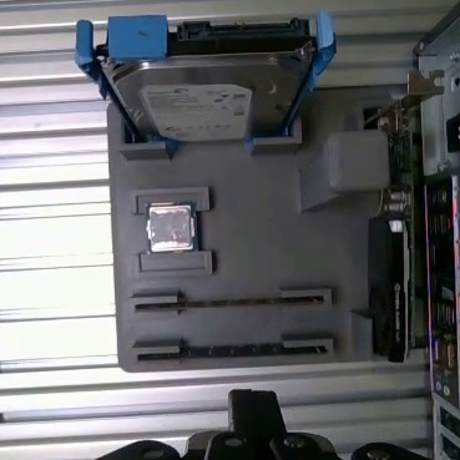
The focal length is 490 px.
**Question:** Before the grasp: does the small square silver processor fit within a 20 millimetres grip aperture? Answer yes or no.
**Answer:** no

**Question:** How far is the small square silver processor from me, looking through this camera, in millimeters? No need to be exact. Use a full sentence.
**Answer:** The estimated depth of the small square silver processor from the camera is 358 millimetres.

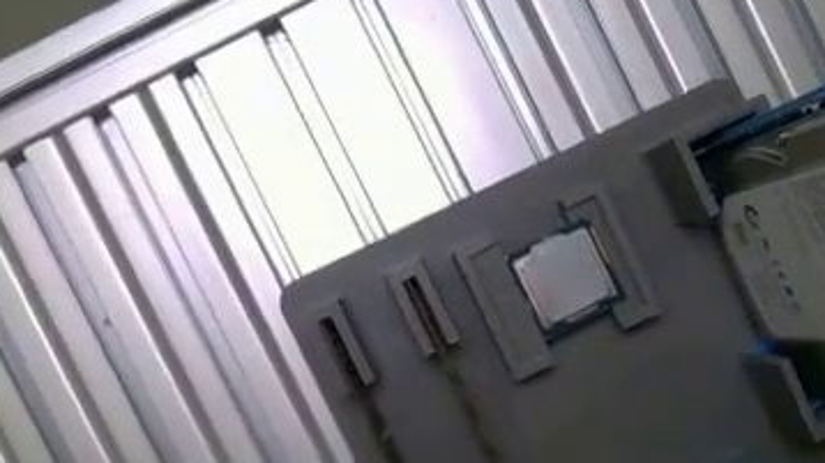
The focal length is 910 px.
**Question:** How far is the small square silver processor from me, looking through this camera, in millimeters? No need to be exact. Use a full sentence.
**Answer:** The estimated depth of the small square silver processor from the camera is 357 millimetres.

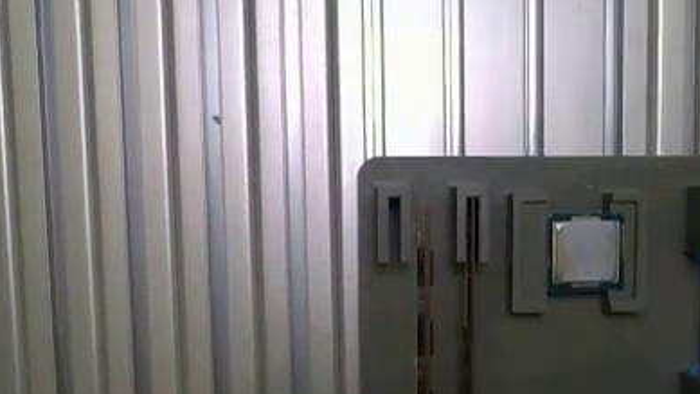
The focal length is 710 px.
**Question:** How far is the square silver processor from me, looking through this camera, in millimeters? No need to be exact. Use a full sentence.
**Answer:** The estimated depth of the square silver processor from the camera is 334 millimetres.

